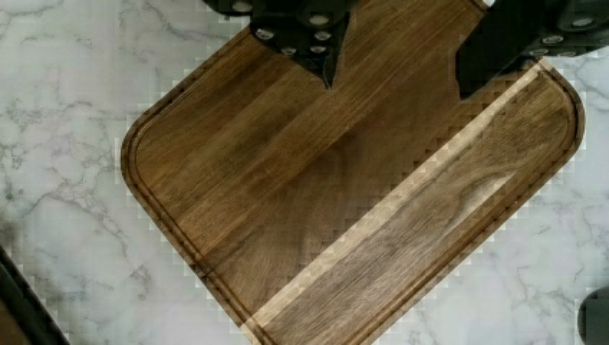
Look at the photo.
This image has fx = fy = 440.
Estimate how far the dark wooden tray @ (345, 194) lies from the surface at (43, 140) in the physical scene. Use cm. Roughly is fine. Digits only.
31
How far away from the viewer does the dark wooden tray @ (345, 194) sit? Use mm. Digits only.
423
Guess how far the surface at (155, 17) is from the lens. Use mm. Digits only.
473
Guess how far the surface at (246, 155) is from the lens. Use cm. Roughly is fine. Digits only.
43
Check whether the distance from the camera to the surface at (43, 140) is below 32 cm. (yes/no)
No.
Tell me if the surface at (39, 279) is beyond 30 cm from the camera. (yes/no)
Yes.
